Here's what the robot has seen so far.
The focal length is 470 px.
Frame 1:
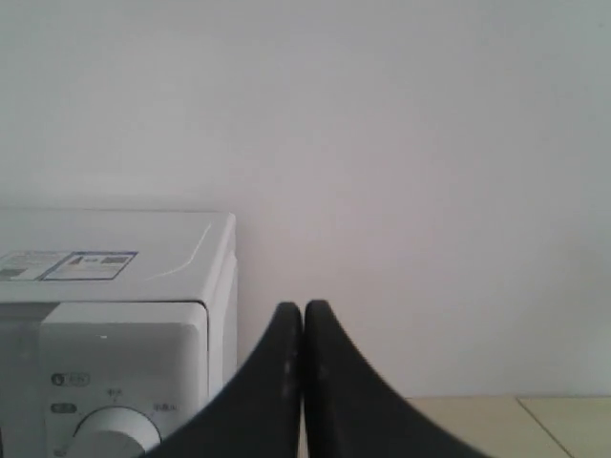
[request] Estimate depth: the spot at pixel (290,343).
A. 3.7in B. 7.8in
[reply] A.
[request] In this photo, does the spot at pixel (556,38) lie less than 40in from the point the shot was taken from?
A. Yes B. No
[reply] A.
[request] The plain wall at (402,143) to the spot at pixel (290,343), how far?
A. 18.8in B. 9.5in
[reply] A.
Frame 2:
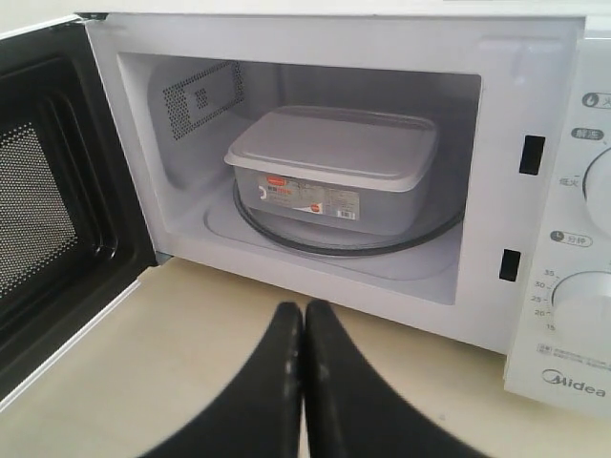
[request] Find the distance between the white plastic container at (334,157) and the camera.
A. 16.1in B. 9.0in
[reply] A.
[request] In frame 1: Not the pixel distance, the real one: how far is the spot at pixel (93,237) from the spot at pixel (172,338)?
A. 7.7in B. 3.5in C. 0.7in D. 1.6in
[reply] A.
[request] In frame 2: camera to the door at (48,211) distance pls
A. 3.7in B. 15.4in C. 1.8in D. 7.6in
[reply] B.
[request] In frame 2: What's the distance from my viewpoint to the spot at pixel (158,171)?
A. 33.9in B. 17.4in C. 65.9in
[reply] B.
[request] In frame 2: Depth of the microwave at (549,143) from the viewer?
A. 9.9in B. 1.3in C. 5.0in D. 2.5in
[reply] A.
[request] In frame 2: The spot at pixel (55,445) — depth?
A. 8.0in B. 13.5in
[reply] B.
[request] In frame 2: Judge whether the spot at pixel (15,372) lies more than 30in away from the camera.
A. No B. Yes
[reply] A.
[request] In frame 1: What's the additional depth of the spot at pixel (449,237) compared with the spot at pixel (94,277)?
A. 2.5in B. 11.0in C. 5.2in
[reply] B.
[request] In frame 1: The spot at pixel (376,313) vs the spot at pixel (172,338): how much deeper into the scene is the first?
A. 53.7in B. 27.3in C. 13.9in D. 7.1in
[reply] C.
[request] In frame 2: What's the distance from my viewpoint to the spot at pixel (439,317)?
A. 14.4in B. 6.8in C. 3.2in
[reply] A.
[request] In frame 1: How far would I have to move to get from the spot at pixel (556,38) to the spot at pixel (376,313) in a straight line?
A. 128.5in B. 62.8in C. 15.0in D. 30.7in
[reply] C.
